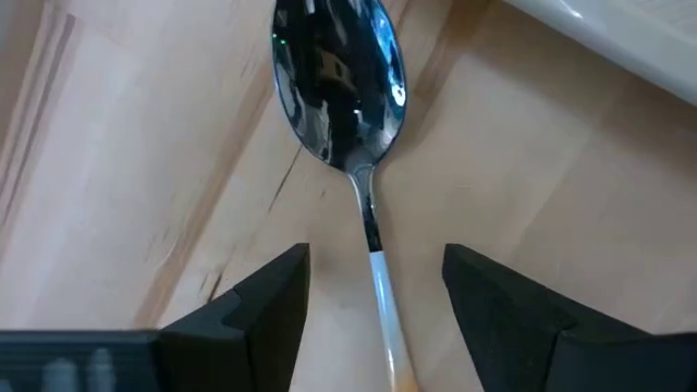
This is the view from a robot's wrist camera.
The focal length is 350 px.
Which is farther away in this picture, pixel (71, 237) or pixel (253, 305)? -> pixel (71, 237)
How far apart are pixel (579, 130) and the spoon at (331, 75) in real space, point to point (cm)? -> 6.1
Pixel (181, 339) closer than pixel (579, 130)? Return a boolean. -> true
